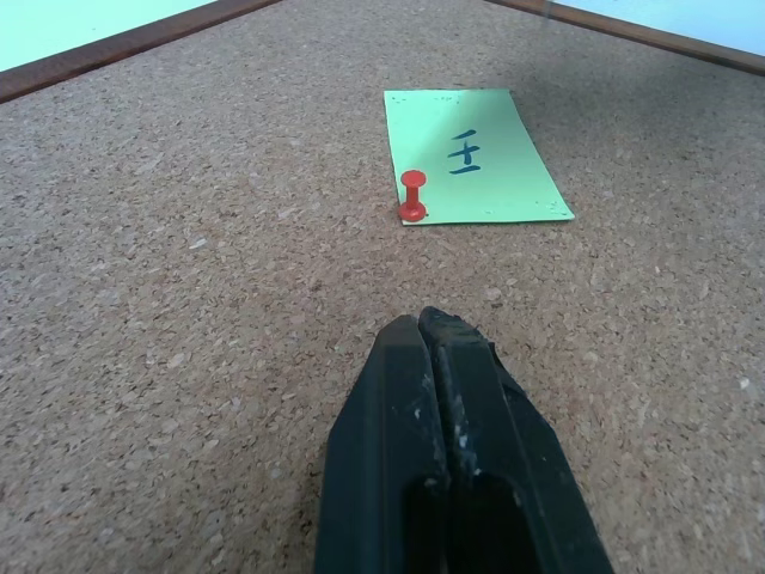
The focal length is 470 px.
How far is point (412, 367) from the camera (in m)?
0.074
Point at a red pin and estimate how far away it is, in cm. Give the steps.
Location: (412, 195)
Endpoints: (412, 170), (412, 221)
Size in the image = 221 − 170 = 51 px
Actual size ≈ 1.5 cm
Depth = focal length × actual size ÷ size in the image = 470 × 1.5 ÷ 51 = 13.8 cm
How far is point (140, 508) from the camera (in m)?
0.083
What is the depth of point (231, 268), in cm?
12.2
